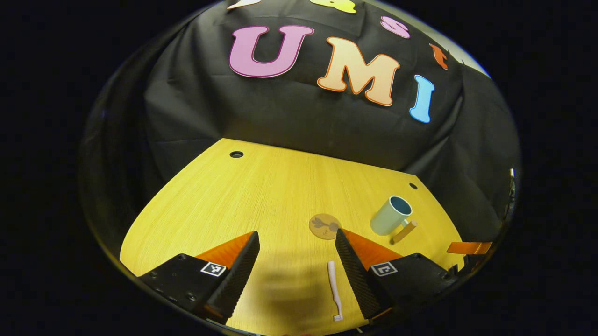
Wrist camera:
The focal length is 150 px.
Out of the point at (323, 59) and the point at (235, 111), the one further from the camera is the point at (235, 111).
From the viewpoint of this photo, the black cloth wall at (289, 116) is 0.560 meters away.
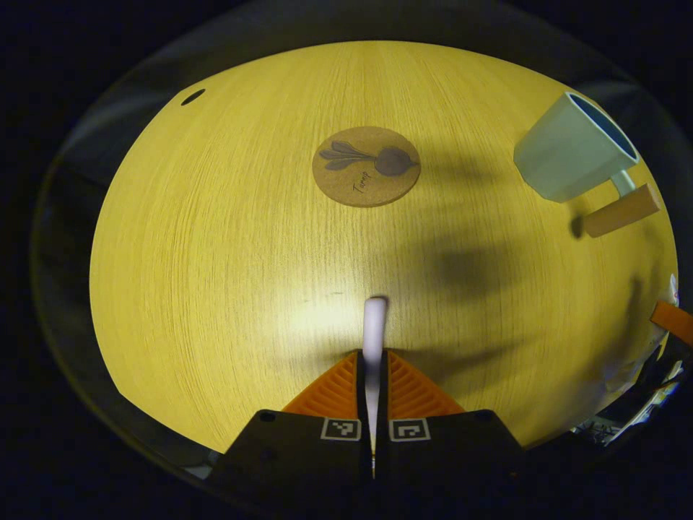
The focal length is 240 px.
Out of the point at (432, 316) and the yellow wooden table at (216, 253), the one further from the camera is the yellow wooden table at (216, 253).
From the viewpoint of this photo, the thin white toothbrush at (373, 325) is 0.126 meters away.
